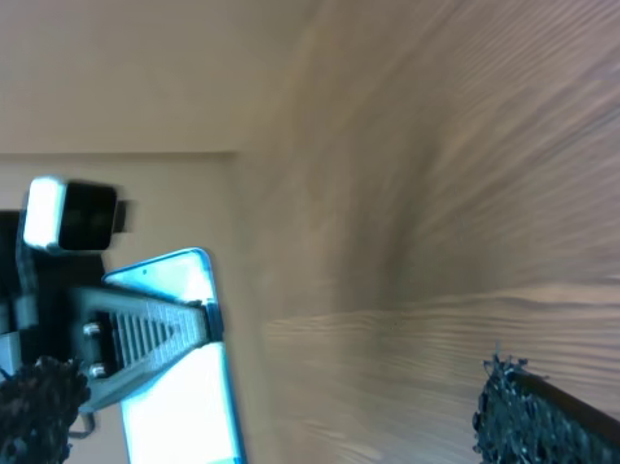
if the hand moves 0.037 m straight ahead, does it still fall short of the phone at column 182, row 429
yes
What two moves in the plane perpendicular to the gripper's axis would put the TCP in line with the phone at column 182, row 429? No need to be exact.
The gripper should go 0.05 m to the left and 0.11 m down.
